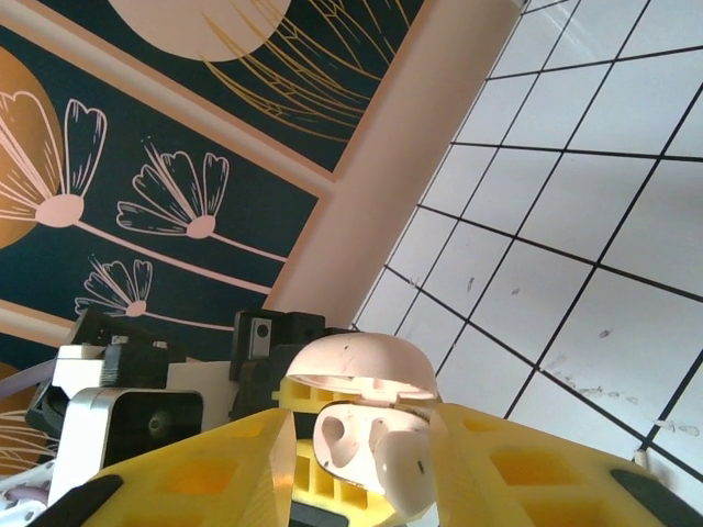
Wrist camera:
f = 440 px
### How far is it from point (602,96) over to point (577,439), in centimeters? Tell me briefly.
Roughly 32.7 centimeters in a straight line.

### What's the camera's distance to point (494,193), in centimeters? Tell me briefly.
Around 50.3 centimeters.

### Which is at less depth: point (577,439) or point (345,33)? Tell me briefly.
The nearer one is point (577,439).

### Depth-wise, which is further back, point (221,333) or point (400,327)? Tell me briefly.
It would be point (221,333).

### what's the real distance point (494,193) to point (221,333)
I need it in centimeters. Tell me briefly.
Straight line: 44.2 centimeters.

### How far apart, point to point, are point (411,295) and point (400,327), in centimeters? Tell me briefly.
4.3 centimeters

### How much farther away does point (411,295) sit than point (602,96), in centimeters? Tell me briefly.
About 13.3 centimeters further away.

